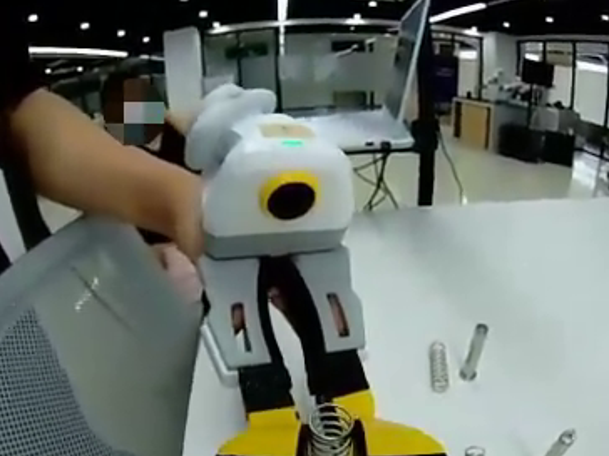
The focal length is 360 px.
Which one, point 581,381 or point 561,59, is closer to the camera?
point 581,381

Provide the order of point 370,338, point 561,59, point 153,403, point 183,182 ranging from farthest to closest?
point 561,59 > point 370,338 > point 153,403 > point 183,182

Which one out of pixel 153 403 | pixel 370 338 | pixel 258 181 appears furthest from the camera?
pixel 370 338

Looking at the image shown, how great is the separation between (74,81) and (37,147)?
6.701 m

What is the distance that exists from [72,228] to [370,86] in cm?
570.8

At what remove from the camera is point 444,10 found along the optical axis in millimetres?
5014

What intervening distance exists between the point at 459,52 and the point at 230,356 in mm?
6654

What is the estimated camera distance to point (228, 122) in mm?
164

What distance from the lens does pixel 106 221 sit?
1.039ft

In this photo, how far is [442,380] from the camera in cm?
27.5

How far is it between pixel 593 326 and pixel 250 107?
0.431 metres

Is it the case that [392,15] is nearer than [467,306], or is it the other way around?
[467,306]

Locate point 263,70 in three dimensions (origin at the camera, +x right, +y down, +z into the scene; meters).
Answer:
(-0.690, -2.630, 5.480)

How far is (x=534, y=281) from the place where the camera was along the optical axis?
0.407 m

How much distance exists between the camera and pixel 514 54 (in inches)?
205.38

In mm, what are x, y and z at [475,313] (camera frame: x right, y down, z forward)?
(196, 94, 363)

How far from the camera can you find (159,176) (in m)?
0.239

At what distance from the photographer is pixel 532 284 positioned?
1.320 feet

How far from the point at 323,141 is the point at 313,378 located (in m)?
0.115

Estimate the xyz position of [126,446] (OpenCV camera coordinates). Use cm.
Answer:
(-14.1, 16.4, 20.9)

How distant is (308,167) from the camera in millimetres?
153

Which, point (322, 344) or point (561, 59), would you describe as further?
point (561, 59)

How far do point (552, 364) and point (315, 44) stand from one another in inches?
235.12
